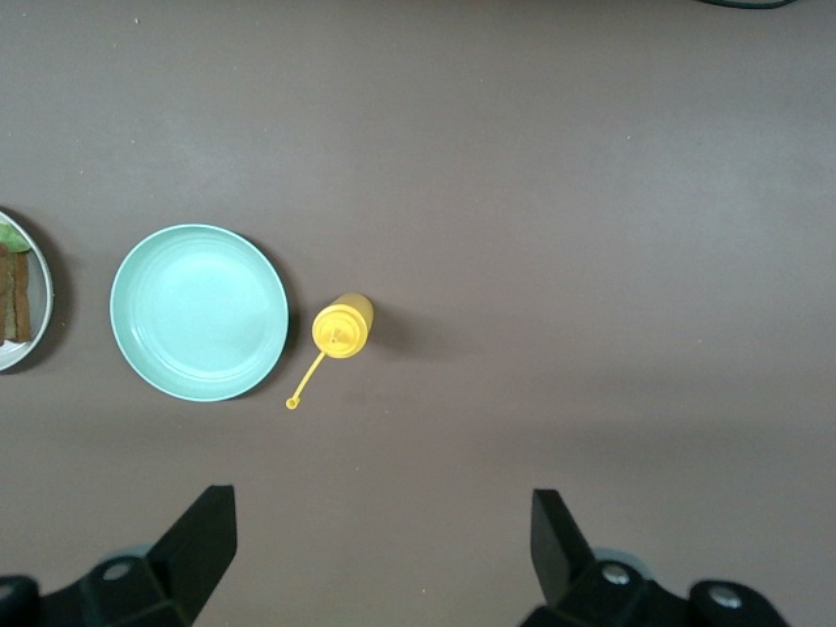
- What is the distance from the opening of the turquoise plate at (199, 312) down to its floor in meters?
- 0.018 metres
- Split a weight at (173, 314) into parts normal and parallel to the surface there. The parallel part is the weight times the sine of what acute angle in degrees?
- 2 deg
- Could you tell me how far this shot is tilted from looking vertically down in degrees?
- 8 deg
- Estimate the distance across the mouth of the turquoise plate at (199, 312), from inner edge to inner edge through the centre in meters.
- 0.186 metres
